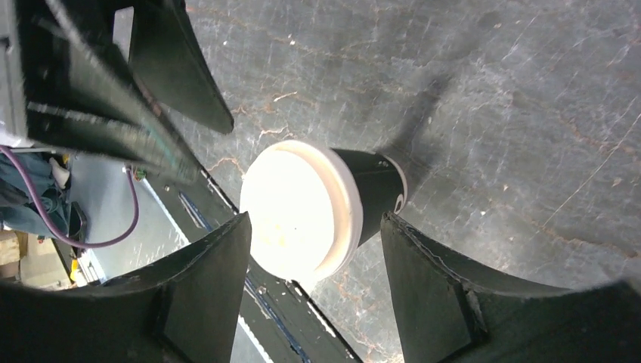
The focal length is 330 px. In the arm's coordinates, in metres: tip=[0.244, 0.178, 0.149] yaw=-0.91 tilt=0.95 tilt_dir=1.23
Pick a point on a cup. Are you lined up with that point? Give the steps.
Cup: pixel (319, 192)
Going straight down, the gripper lands at: (358, 205)
Error right in the image ≈ -0.017 m
Error up in the image ≈ 0.008 m
Image right, in the arm's axes = (cos(yaw), sin(yaw)) = (cos(-0.91), sin(-0.91)) = (0.614, -0.790)
Image up, in the arm's axes = (-sin(yaw), cos(yaw)) = (0.790, 0.614)
Move = error right · image right + error up · image up = -0.017 · (0.614, -0.790) + 0.008 · (0.790, 0.614) = (-0.004, 0.018) m
New position = tip + move = (0.244, 0.178) + (-0.004, 0.018) = (0.240, 0.196) m
Distance to move = √((-0.004)² + 0.018²) = 0.018 m
Lined up (within 0.02 m)? 0.018 < 0.02, so yes
